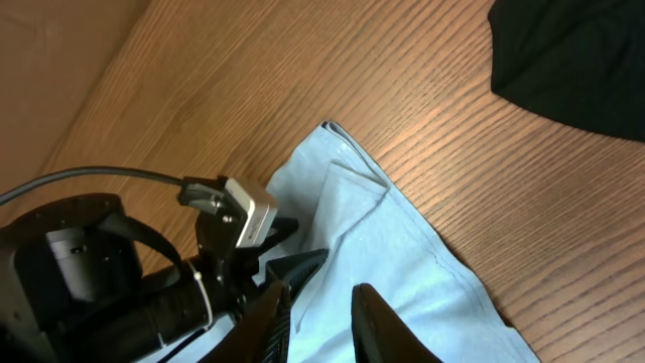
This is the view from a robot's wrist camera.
Input: Robot, is the cloth at (567, 41) under 14 cm from your finger tips?
Output: No.
